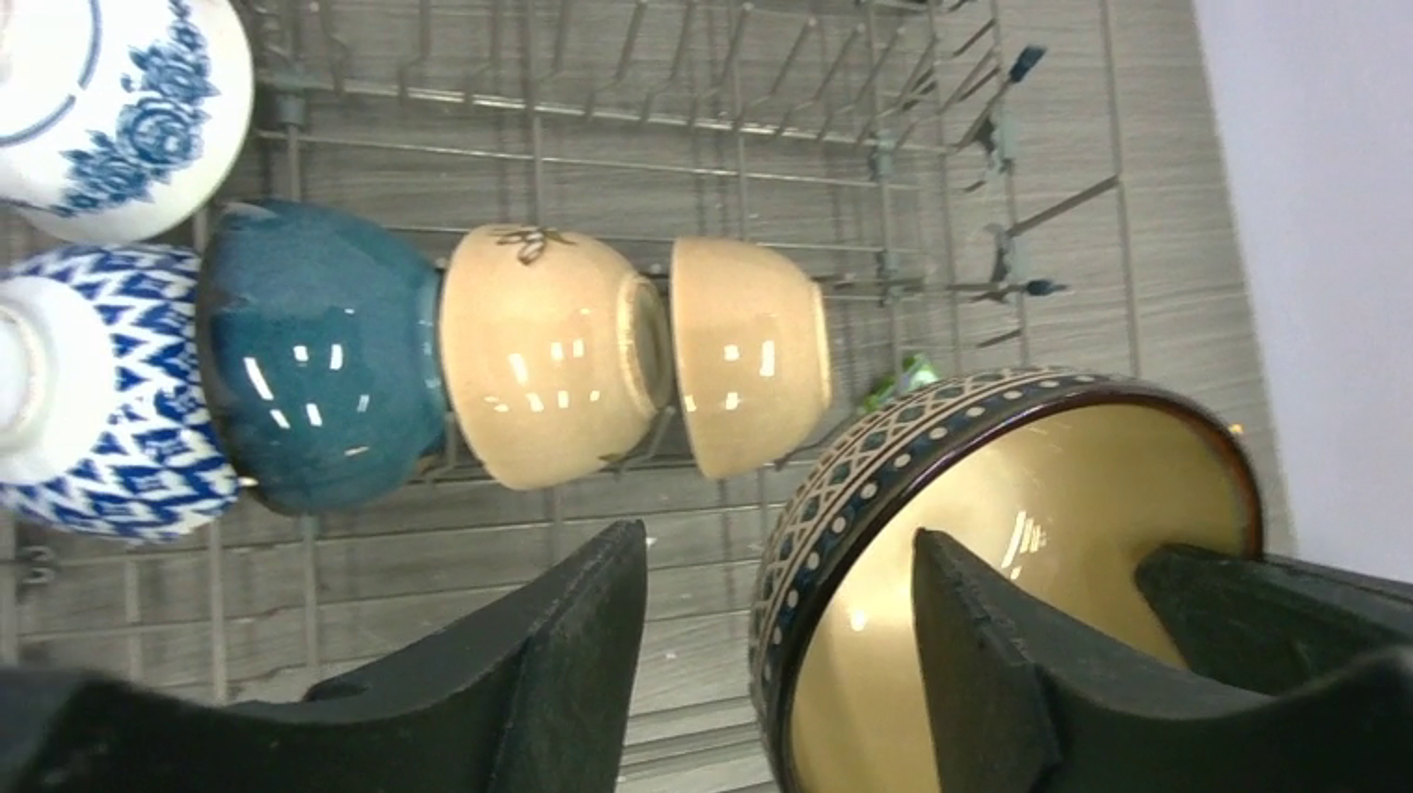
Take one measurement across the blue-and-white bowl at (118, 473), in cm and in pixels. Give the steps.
True size: about 10.2 cm
Edge pixels: (119, 246), (119, 537)
Apparent size = 537 - 246 = 291 px
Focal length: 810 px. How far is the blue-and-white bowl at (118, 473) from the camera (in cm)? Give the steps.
Distance = focal length * true size / apparent size = 810 * 10.2 / 291 = 28.4 cm
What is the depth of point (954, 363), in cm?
52.9
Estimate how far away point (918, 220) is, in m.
0.528
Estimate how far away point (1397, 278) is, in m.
0.570
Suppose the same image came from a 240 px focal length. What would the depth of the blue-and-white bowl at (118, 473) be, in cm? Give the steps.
Distance = focal length * true size / apparent size = 240 * 10.2 / 291 = 8.4 cm
